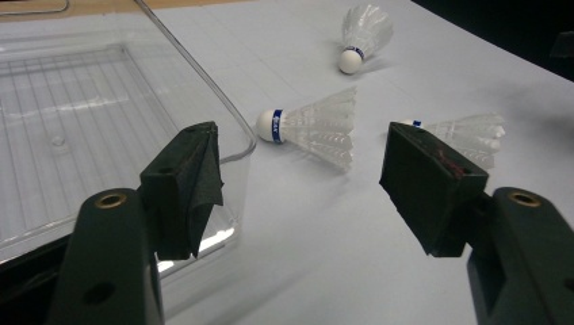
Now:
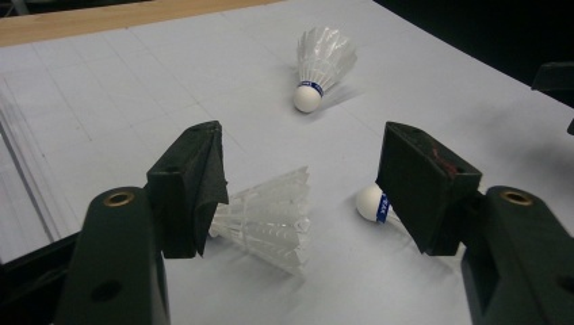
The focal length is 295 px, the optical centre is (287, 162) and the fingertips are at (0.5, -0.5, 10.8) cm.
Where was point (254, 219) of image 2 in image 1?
[316, 129]
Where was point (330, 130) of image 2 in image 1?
[369, 88]
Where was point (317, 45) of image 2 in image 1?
[361, 18]
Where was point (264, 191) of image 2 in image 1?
[324, 108]
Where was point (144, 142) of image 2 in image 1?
[222, 82]
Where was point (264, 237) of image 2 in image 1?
[324, 142]
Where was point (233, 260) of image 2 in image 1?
[295, 160]
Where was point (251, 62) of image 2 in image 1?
[301, 36]
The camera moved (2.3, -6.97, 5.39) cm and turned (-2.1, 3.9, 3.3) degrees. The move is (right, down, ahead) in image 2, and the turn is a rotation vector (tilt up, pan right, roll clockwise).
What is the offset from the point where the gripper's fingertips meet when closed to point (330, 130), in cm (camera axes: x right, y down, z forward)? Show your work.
Same point in image 1: (369, 88)
Lens distortion: small
With the camera's turn undone = (369, 88) rotated by (2.1, -3.9, -3.3) degrees = (344, 74)
Disparity in y = 74 - 130 = -56 px
Pixels from centre = 74 - 162 = -88 px
Depth = (focal length · move down - pixels from centre · move ahead) / disparity = (295 · (-6.97) - (-88) · 5.39) / (-56) = (-2056.15 - (-474.32)) / (-56) = -1581.83 / (-56) = 28.2 cm
Right of the camera = (x - centre x) · depth / focal length = (330 - 287) · 28.2 / 295 = 4.1 cm
Down from the camera = (y - centre y) · depth / focal length = (130 - 162) · 28.2 / 295 = -3.1 cm
Offset = (right, down, depth) - fingertips = (4.1, -3.1, 28.2) - (0.5, -0.5, 10.8) = (3.6, -2.6, 17.4) cm
Between the fingers? no
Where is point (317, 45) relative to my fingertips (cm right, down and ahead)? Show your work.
Same point in image 1: (361, 18)
Lens distortion: small
With the camera's turn undone = (361, 18) rotated by (2.1, -3.9, -3.3) degrees = (332, 3)
Disparity in y = 3 - 45 = -42 px
Pixels from centre = 3 - 162 = -159 px
Depth = (focal length · move down - pixels from centre · move ahead) / disparity = (295 · (-6.97) - (-159) · 5.39) / (-42) = (-2056.15 - (-857.01)) / (-42) = -1199.14 / (-42) = 28.6 cm
Right of the camera ≈ 2.9 cm
Down from the camera ≈ -11.5 cm
Offset = (right, down, depth) - fingertips = (2.9, -11.5, 28.6) - (0.5, -0.5, 10.8) = (2.4, -11.0, 17.8) cm
Between the fingers? no
